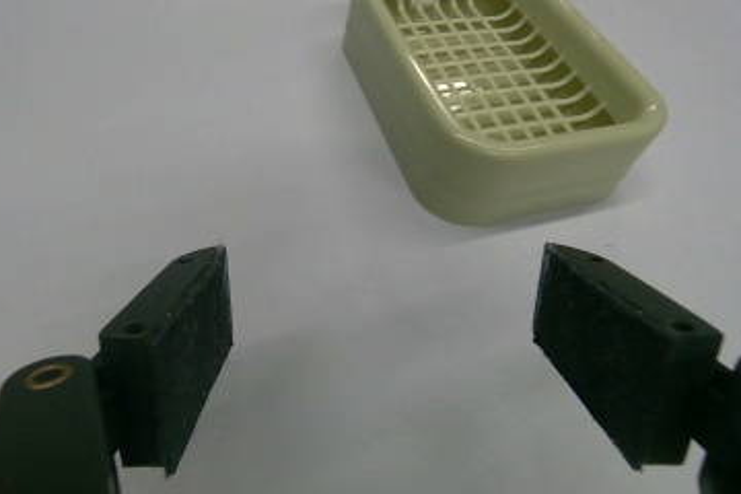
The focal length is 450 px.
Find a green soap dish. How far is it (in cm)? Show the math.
Location: (521, 114)
Edges: (375, 112), (663, 112)
Span in pixels = 663 - 375 = 288 px
True span ≈ 9.8 cm
Distance = focal length * true span / span in pixels = 450 * 9.8 / 288 = 15.3 cm
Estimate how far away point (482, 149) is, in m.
0.132
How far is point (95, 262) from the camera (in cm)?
13.6
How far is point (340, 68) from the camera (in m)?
0.196
